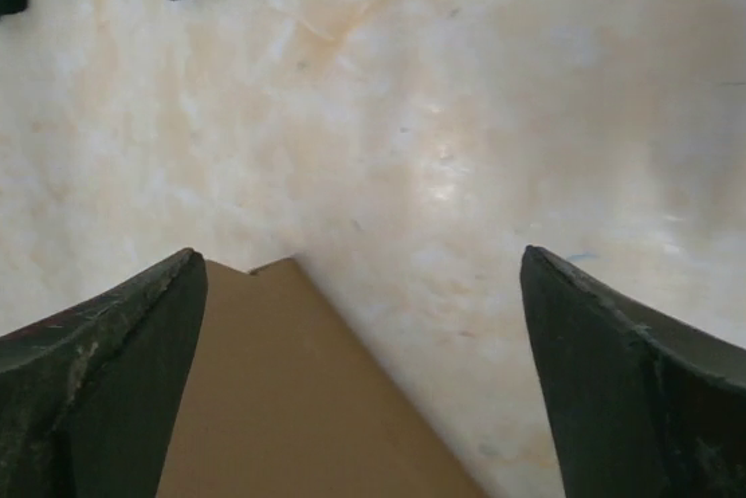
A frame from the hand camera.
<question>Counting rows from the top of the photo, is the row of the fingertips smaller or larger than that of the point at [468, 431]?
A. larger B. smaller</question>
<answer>B.</answer>
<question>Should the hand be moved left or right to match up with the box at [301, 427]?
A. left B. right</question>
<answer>A.</answer>
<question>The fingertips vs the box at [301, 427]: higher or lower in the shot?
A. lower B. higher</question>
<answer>B.</answer>
